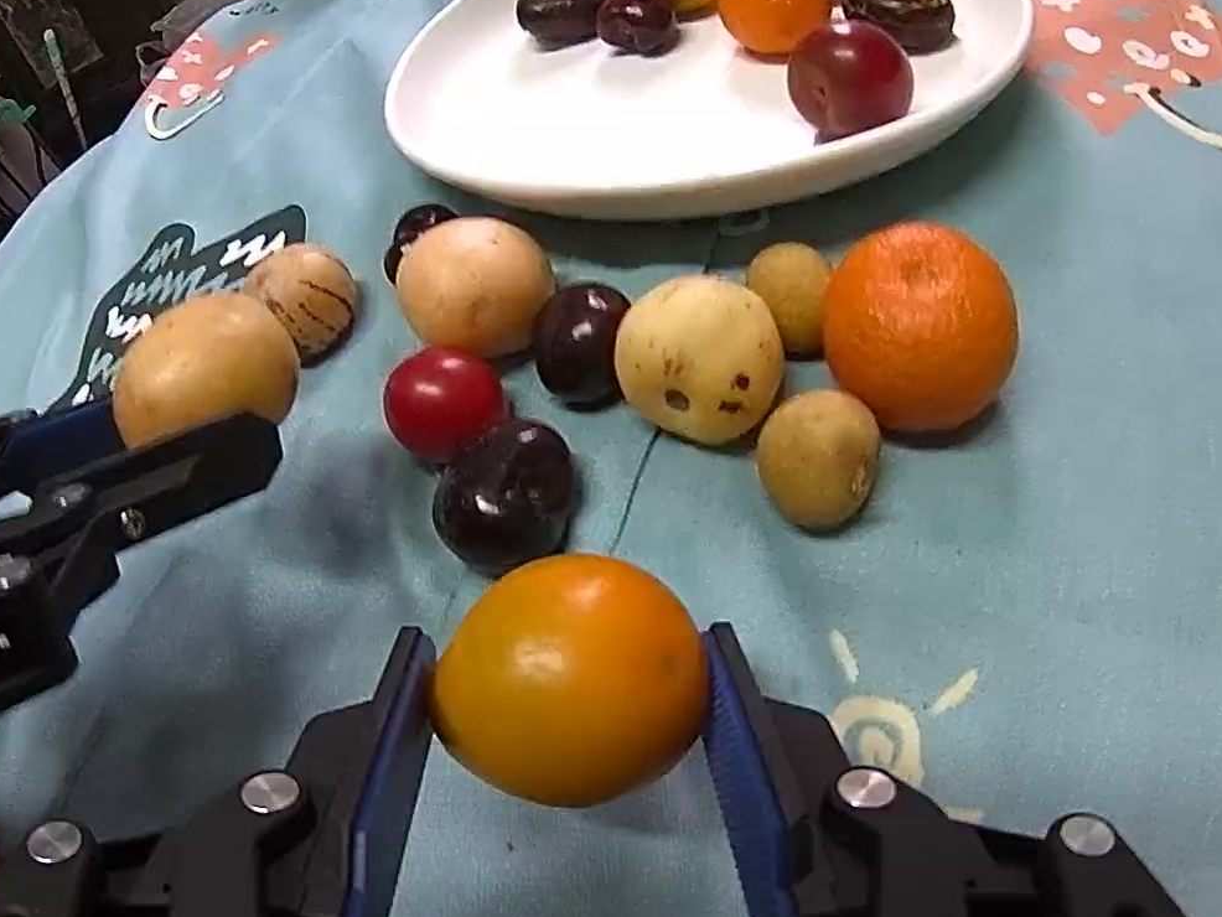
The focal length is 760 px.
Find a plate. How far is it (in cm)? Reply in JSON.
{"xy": [591, 133], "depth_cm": 26.7}
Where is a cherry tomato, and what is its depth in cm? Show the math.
Location: (440, 397)
Edges: (393, 435), (488, 363)
Size in pixels = √((488 − 393)² + (435 − 363)²) = 119 px
Actual size ≈ 3.1 cm
Depth = focal length × actual size ÷ size in pixels = 760 × 3.1 ÷ 119 = 19.8 cm
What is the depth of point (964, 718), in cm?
12.9
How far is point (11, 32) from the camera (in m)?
1.276
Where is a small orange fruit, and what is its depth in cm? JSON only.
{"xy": [922, 335], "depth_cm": 14.4}
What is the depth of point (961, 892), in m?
0.057
